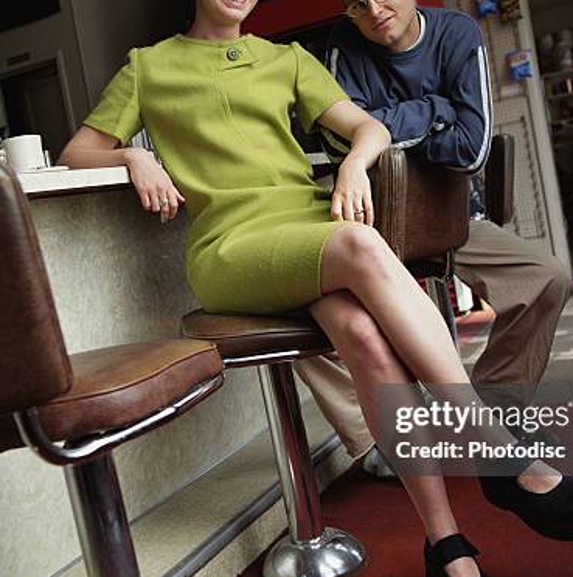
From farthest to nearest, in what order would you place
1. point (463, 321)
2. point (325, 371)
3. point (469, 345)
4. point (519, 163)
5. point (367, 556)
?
point (519, 163)
point (463, 321)
point (469, 345)
point (325, 371)
point (367, 556)

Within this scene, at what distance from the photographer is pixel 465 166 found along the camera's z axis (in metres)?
1.86

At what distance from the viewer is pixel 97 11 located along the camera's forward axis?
5.84m

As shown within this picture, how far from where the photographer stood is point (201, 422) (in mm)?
2319

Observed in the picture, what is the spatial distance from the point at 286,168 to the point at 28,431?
0.87m

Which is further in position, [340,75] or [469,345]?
[469,345]

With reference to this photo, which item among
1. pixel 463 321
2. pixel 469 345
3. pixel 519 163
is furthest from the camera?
pixel 519 163

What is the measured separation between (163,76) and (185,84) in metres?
0.05

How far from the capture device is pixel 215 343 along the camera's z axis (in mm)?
1430

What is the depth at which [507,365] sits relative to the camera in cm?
226

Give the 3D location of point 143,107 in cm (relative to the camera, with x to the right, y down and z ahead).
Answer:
(-29, -37, 175)

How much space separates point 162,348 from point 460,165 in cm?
91

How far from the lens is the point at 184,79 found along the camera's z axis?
1720 millimetres

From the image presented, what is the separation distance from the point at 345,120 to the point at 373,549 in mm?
937

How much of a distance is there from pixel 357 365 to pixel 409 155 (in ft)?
1.87

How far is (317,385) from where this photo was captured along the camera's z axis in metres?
2.17

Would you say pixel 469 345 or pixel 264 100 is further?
pixel 469 345

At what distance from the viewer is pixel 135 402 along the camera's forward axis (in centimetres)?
109

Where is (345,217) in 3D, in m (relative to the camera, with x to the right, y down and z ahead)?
(0.11, -0.13, 1.59)

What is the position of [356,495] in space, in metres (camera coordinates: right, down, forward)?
(0.18, 0.54, 2.24)

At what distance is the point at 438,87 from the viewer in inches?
82.2

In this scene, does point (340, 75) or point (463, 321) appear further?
point (463, 321)

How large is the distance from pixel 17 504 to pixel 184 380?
728 mm
